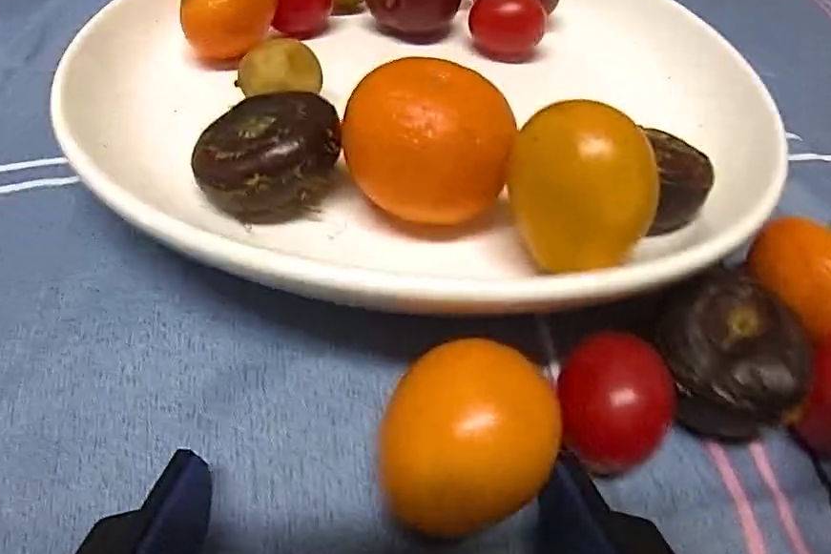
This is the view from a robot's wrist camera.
A guess about which side of the orange fruit near (468, 437) the red tomato near (616, 399) is on turned out incorrect. Which side was guessed, right or left?
=> left
If you stuck a marker halfway between the dark fruit near (736, 356) and the orange fruit near (468, 437), which side of the marker would the dark fruit near (736, 356) be on, right or left?
=> right
